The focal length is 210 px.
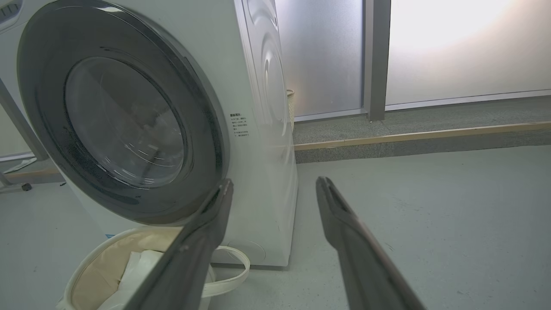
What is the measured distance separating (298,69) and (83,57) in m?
1.051

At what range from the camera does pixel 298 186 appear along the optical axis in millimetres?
979

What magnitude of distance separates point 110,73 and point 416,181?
1.068m

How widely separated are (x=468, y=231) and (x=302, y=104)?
3.301ft

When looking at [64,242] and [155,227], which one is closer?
[155,227]

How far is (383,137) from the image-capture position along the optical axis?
1043 mm

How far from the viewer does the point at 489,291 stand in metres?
0.461

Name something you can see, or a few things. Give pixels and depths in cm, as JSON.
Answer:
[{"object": "grey floor", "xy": [430, 215], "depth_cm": 70.0}, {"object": "small cream canvas basket", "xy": [107, 258], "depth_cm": 54.8}, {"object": "big white front-loading washing machine", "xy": [267, 129], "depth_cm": 46.8}]

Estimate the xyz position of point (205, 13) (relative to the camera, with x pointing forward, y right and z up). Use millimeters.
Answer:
(333, -109, 226)

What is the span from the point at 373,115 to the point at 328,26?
0.548 m

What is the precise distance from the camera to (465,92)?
1.158 m

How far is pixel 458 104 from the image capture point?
3.801 feet

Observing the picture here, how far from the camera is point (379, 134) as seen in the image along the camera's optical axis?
3.510 ft

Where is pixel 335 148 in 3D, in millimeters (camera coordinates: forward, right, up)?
(1105, 321, 31)

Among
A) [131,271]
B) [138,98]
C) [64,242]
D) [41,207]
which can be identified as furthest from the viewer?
[41,207]

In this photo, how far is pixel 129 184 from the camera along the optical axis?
529 mm

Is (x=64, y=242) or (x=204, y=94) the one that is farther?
(x=64, y=242)

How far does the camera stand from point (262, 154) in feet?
1.432
